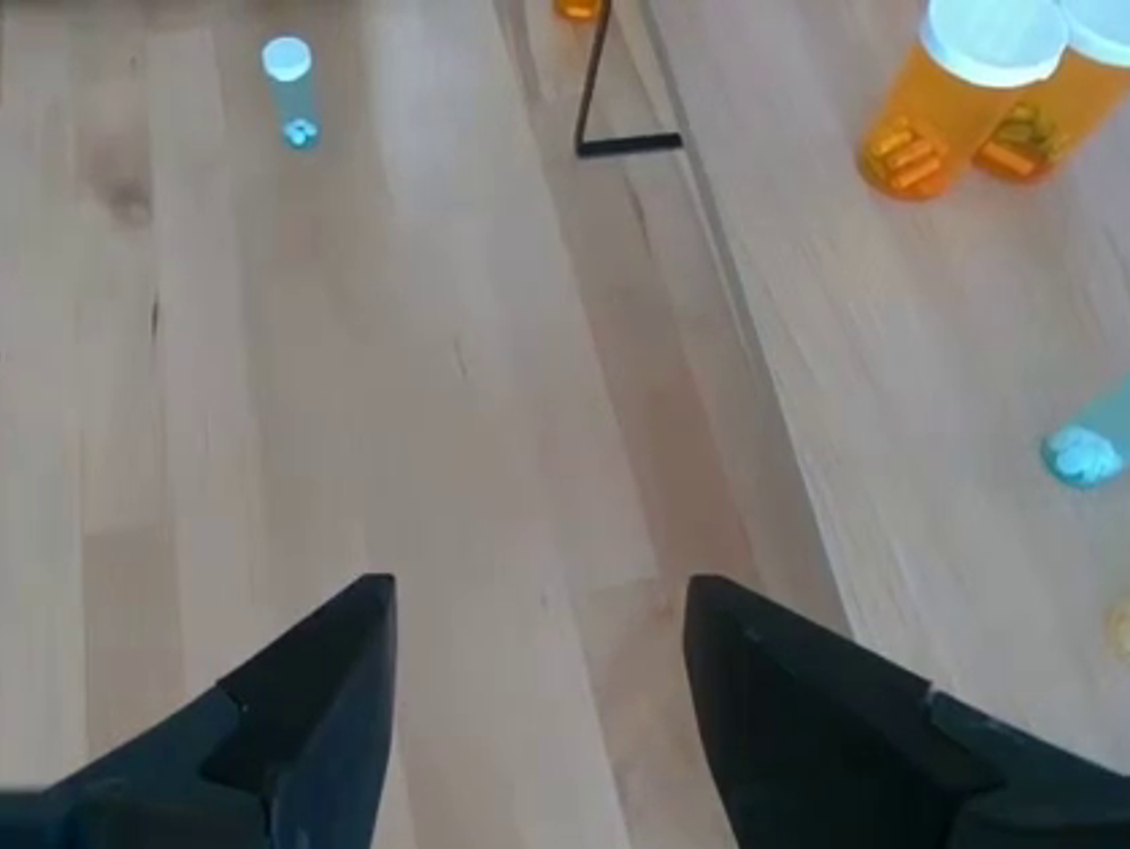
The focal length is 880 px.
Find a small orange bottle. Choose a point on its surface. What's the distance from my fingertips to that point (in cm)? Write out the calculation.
Where the fingertips would meet: pixel (534, 630), depth: about 10.9 cm
Small orange bottle: pixel (988, 50), depth: about 29.3 cm
Forward = object depth - fingertip depth = 29.3 - 10.9 = 18.4 cm
Right of the fingertips: about 17.2 cm
Down from the fingertips: about -16.5 cm
Distance = sqrt(forward^2 + right^2 + down^2) = sqrt(18.4^2 + 17.2^2 + (-16.5)^2) = 30.1 cm
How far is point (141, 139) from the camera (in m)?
0.55
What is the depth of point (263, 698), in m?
0.07
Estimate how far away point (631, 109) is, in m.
0.56
